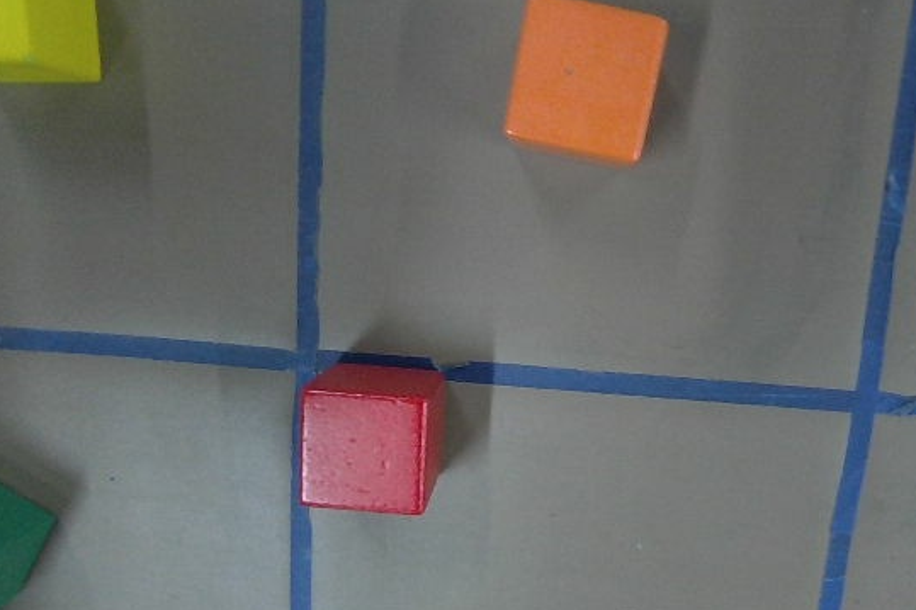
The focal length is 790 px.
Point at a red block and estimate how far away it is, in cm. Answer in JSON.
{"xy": [373, 420], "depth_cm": 29.9}
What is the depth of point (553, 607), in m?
0.368
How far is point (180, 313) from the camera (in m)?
0.341
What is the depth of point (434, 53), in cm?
31.7
